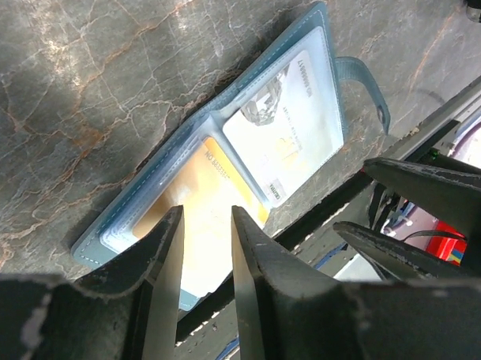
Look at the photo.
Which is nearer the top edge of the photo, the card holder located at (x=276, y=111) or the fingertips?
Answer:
The card holder located at (x=276, y=111) is nearer the top of the photo than the fingertips.
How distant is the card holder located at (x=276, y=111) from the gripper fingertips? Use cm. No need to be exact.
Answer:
Estimated at 6 cm.
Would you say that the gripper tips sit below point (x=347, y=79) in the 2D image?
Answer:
Yes.
